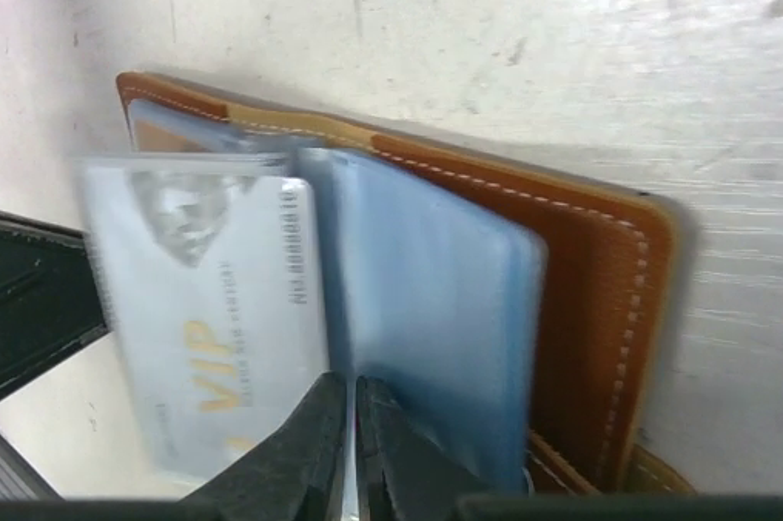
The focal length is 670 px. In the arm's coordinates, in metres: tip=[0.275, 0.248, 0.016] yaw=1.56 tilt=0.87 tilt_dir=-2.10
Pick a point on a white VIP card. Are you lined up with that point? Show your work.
White VIP card: pixel (202, 227)
Going straight down, the gripper lands at: (349, 389)
Offset right in the picture ≈ -0.028 m
Offset up in the picture ≈ 0.035 m
Picture right, in the arm's axes = (cos(yaw), sin(yaw)) = (cos(1.56), sin(1.56)) = (0.011, 1.000)
Picture up, in the arm's axes = (-sin(yaw), cos(yaw)) = (-1.000, 0.011)
Move = offset right · picture right + offset up · picture up = -0.028 · (0.011, 1.000) + 0.035 · (-1.000, 0.011) = (-0.035, -0.028) m
Goal = tip + move = (0.275, 0.248) + (-0.035, -0.028) = (0.240, 0.220) m
Distance to move = √((-0.035)² + (-0.028)²) = 0.045 m
Lined up (within 0.02 m)? 0.045 ≥ 0.02, so no
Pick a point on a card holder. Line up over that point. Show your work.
Card holder: pixel (606, 227)
Going straight down, the gripper lands at: (349, 389)
Offset right in the picture ≈ 0.049 m
Offset up in the picture ≈ 0.051 m
Picture right, in the arm's axes = (cos(yaw), sin(yaw)) = (cos(1.56), sin(1.56)) = (0.011, 1.000)
Picture up, in the arm's axes = (-sin(yaw), cos(yaw)) = (-1.000, 0.011)
Move = offset right · picture right + offset up · picture up = 0.049 · (0.011, 1.000) + 0.051 · (-1.000, 0.011) = (-0.050, 0.050) m
Goal = tip + move = (0.275, 0.248) + (-0.050, 0.050) = (0.225, 0.298) m
Distance to move = √((-0.050)² + 0.050²) = 0.071 m
Already lined up (within 0.02 m)? 0.071 ≥ 0.02, so no
